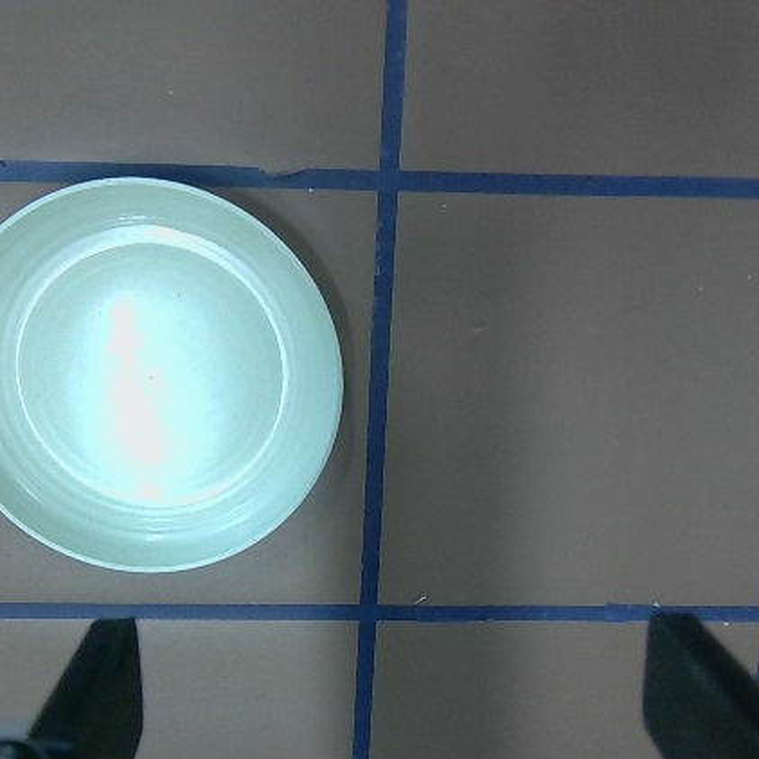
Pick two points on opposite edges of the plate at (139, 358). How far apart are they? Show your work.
Physical size ≈ 19.7 cm
Edges: (141, 178), (141, 571)
Size in the image = 571 − 178 = 393 px
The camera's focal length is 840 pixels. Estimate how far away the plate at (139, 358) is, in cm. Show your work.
Depth = focal length × physical size / size in the image = 840 × 19.7 / 393 = 42.1 cm
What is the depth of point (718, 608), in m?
0.485
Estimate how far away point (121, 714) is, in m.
0.132
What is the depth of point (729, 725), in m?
0.114
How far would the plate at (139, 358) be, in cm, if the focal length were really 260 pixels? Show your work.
Depth = focal length × physical size / size in the image = 260 × 19.7 / 393 = 13.0 cm
